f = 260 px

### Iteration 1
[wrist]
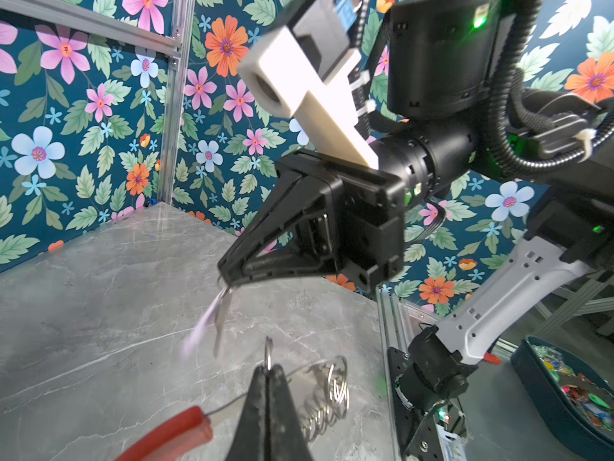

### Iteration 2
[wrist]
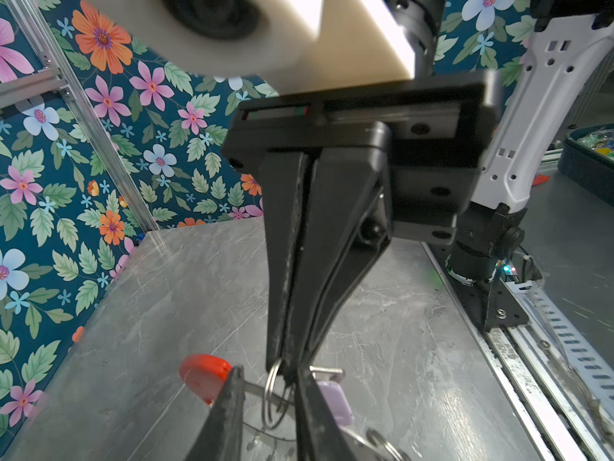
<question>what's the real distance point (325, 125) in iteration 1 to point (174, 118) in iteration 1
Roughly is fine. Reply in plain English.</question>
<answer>The Euclidean distance from point (325, 125) in iteration 1 to point (174, 118) in iteration 1 measures 0.72 meters.</answer>
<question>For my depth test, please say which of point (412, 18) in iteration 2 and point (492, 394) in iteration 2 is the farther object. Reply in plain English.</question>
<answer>Comparing how far point (412, 18) in iteration 2 and point (492, 394) in iteration 2 are from the camera, the farther is point (492, 394) in iteration 2.</answer>
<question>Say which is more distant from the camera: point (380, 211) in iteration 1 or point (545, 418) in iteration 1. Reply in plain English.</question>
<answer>Between point (380, 211) in iteration 1 and point (545, 418) in iteration 1, the one lying at greater depth is point (545, 418) in iteration 1.</answer>
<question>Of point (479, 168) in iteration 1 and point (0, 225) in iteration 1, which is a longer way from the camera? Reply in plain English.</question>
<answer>Of point (479, 168) in iteration 1 and point (0, 225) in iteration 1, the more distant from the viewpoint is point (0, 225) in iteration 1.</answer>
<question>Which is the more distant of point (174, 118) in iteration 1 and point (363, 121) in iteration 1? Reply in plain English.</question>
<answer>Of point (174, 118) in iteration 1 and point (363, 121) in iteration 1, the one with the larger depth is point (174, 118) in iteration 1.</answer>
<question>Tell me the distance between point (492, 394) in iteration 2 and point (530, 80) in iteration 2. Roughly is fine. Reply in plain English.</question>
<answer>Measured point to point, point (492, 394) in iteration 2 and point (530, 80) in iteration 2 are 0.36 meters apart.</answer>
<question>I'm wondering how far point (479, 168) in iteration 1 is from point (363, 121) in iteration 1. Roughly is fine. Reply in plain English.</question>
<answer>Measured point to point, point (363, 121) in iteration 1 and point (479, 168) in iteration 1 are 0.11 meters apart.</answer>
